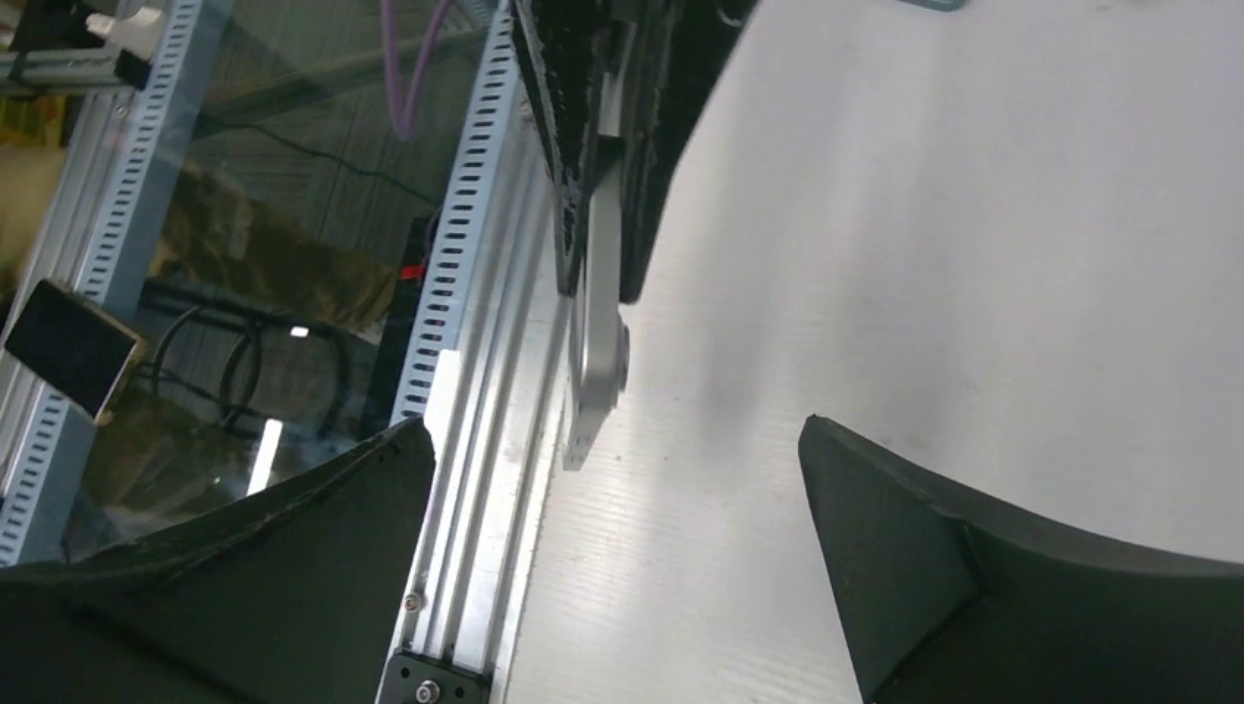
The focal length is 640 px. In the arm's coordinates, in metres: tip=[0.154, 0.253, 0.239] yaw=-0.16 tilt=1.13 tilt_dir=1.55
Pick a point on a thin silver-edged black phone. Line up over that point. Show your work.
Thin silver-edged black phone: pixel (594, 352)
Where the gripper would land: (740, 475)
Offset right in the picture ≈ 0.002 m
Offset up in the picture ≈ 0.015 m
Picture right, in the arm's axes = (cos(yaw), sin(yaw)) = (cos(-0.16), sin(-0.16)) = (0.987, -0.159)
Picture up, in the arm's axes = (-sin(yaw), cos(yaw)) = (0.159, 0.987)
Move = offset right * picture right + offset up * picture up = 0.002 * (0.987, -0.159) + 0.015 * (0.159, 0.987) = (0.004, 0.014) m
Target = tip + move = (0.154, 0.253) + (0.004, 0.014) = (0.158, 0.267) m
Length of the move = sqrt(0.004^2 + 0.014^2) = 0.015 m
Lined up already (within 0.02 m)? 0.015 < 0.02, so yes
